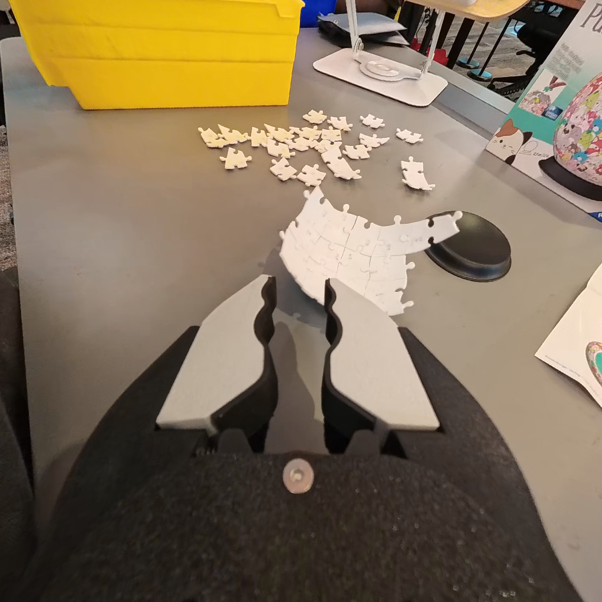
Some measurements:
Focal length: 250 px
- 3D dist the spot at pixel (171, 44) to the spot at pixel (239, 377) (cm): 39.5
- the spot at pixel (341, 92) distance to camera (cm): 41.9
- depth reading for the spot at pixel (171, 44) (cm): 28.3
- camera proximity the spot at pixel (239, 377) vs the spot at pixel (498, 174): spot at pixel (239, 377)
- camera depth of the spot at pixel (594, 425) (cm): 17.2
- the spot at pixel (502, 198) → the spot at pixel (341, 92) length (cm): 30.6
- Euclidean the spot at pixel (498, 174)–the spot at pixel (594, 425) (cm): 30.5
